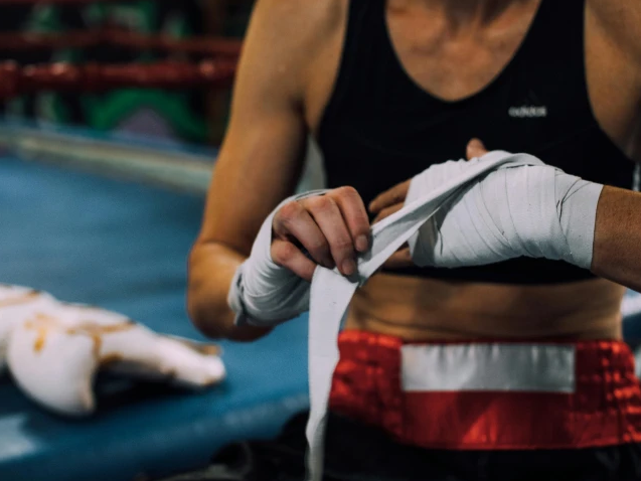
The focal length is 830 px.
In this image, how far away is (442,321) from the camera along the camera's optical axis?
87 cm

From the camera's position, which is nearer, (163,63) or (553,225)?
(553,225)

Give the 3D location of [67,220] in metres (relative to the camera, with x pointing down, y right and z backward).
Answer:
(-0.06, -0.72, -2.39)

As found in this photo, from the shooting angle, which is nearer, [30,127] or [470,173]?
[470,173]

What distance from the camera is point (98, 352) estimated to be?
3.53 feet

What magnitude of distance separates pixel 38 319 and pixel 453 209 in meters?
0.68

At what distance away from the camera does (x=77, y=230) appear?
2260 millimetres

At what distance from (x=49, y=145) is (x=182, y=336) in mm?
2498

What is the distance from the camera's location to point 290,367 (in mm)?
1246

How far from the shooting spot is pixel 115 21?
4.45 m

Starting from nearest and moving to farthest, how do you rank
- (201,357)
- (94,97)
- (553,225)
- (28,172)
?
(553,225) < (201,357) < (28,172) < (94,97)

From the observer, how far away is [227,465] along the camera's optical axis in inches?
32.0

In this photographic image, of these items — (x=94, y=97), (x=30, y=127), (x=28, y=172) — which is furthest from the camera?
(x=94, y=97)

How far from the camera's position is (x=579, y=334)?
33.5 inches

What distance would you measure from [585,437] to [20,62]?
18.0ft

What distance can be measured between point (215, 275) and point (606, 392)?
42 cm

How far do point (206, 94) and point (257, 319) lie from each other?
3.15 m

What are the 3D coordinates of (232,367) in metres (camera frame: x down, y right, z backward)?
(0.19, -0.13, -1.25)

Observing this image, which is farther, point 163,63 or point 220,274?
point 163,63

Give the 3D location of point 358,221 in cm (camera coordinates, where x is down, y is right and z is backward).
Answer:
(-1, 3, -64)

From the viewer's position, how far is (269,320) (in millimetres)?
780

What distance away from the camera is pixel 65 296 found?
1.65 meters

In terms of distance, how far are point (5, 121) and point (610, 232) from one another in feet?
13.4
